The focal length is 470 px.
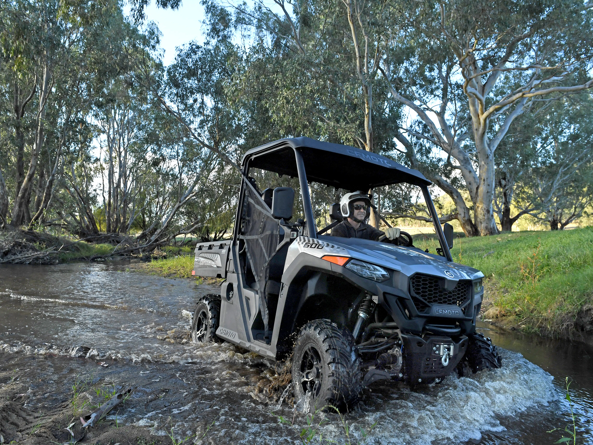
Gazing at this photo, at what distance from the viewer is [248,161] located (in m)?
5.15

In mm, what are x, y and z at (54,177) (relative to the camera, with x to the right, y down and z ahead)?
(-14416, -2691, 27539)

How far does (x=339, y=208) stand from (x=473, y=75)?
48.6ft

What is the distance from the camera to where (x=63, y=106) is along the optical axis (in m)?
25.6

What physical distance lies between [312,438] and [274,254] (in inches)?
70.5

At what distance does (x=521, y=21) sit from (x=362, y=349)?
16733mm

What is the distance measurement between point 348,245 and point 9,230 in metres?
21.3

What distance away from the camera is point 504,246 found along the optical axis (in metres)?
13.2

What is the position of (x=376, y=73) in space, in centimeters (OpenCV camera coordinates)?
(303, -566, 1765)

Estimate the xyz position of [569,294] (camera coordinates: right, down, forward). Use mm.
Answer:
(4119, 1088, 7042)

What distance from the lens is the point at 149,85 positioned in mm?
23564

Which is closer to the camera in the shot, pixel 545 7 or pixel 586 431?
pixel 586 431

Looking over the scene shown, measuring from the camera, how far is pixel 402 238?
4.97 meters

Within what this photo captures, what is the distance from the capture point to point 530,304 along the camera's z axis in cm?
766

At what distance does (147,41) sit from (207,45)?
10.1 ft

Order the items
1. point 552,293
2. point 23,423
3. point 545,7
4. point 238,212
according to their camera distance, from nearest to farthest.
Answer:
point 23,423, point 238,212, point 552,293, point 545,7

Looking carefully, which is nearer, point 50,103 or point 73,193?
point 50,103

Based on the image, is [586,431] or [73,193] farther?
[73,193]

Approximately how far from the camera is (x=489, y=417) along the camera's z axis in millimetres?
3835

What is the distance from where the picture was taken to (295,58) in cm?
1717

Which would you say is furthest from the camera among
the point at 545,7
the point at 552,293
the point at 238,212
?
the point at 545,7

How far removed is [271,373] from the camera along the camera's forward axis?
196 inches

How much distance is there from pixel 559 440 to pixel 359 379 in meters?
1.56
